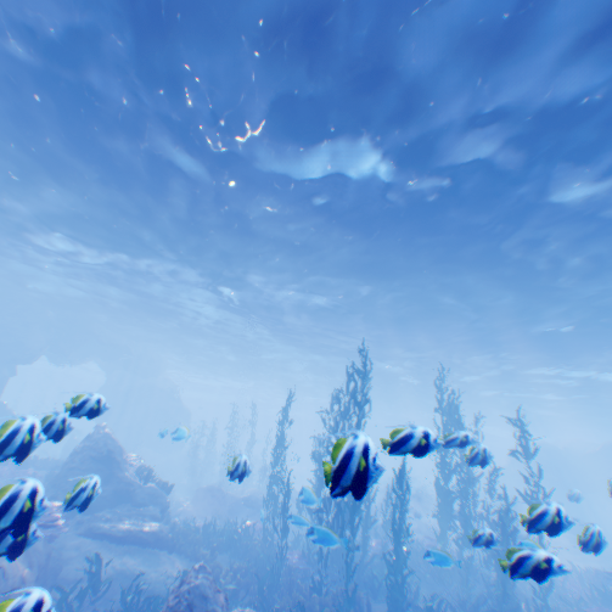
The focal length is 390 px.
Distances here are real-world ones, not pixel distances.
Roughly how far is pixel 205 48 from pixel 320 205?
5.94 meters

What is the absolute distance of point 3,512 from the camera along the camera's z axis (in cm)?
350

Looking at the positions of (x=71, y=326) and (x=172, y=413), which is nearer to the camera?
(x=71, y=326)

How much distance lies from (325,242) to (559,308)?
11721mm

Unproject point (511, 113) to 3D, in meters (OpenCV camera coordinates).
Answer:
(4.68, -4.39, 9.61)

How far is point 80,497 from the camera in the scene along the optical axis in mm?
5525

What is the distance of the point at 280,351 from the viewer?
32884mm

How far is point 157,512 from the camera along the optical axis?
1452 cm

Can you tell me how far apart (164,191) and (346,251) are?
288 inches

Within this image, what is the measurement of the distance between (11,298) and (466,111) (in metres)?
31.0

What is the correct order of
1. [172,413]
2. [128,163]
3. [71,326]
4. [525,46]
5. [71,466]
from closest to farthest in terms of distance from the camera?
[525,46] → [128,163] → [71,466] → [71,326] → [172,413]

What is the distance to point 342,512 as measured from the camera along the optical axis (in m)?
11.3

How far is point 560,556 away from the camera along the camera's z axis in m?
26.1

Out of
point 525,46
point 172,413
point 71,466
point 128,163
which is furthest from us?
point 172,413

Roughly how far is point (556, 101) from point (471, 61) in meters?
2.27

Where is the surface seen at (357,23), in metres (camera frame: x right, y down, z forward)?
(0.95, -5.48, 8.01)

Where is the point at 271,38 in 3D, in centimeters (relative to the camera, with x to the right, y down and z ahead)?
(-75, -554, 838)

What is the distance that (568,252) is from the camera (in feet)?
48.1

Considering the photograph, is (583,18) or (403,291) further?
(403,291)

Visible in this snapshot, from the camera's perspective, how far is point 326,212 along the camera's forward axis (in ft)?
45.4

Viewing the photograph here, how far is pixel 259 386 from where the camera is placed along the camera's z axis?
52.6 meters

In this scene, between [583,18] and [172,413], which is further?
[172,413]

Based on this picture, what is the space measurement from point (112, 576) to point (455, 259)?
52.3ft
